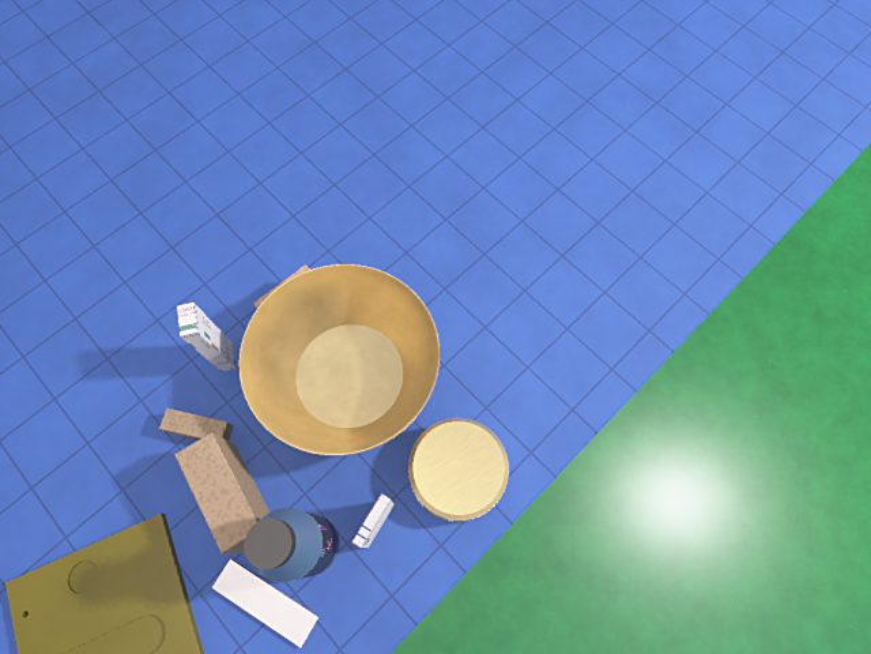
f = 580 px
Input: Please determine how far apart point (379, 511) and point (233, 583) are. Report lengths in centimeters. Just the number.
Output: 14.5
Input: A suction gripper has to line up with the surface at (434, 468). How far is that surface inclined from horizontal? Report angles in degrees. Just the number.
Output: 0
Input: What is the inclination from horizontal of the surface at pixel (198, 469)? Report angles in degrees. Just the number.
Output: 0
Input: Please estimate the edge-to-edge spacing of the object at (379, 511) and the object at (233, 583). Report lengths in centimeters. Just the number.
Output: 6.5
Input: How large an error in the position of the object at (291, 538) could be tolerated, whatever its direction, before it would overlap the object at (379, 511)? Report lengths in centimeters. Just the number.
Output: 1.8
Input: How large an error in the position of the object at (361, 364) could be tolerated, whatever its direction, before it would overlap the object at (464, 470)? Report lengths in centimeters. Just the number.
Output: 1.7
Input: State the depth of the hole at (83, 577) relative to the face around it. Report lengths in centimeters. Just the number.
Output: 0.3
